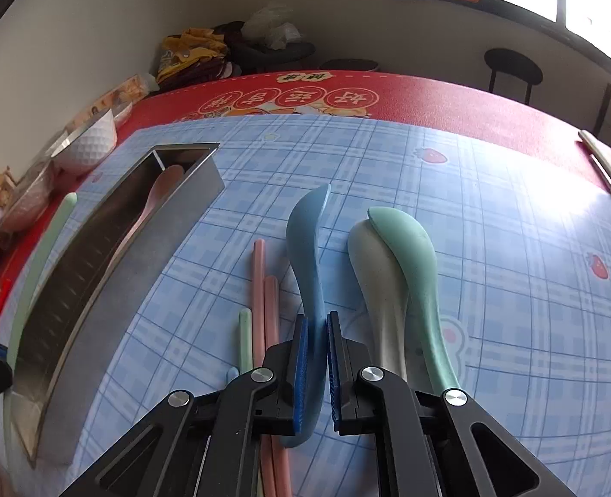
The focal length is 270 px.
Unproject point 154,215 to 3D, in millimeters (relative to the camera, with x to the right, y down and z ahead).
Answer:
(-98, -22, 151)

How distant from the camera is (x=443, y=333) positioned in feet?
0.393

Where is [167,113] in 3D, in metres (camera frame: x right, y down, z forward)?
(-0.267, -0.263, 0.417)

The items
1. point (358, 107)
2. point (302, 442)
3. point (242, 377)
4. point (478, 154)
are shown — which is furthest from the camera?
point (358, 107)

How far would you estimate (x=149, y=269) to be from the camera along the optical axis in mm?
162

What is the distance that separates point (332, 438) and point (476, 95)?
1.502 ft

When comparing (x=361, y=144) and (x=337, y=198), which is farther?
(x=361, y=144)

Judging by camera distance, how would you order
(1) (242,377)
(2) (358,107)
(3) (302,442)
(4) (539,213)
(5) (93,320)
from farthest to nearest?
(2) (358,107) > (4) (539,213) > (5) (93,320) > (3) (302,442) > (1) (242,377)

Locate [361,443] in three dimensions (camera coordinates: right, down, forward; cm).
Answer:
(2.5, 8.8, 9.5)

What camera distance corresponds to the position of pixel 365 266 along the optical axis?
0.442ft

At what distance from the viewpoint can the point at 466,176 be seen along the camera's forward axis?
0.188 meters

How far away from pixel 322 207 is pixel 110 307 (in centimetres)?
14.4

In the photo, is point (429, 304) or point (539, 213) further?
point (539, 213)

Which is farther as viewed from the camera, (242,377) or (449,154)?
(449,154)

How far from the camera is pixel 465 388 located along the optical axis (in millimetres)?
100

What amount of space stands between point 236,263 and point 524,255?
0.196 meters

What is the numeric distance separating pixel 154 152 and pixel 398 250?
0.237 meters

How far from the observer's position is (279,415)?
0.062 m

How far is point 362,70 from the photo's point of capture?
2.608ft

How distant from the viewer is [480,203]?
16.9 cm

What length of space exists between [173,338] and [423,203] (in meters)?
0.189

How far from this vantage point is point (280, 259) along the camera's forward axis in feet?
0.539

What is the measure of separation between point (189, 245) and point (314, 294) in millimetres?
112
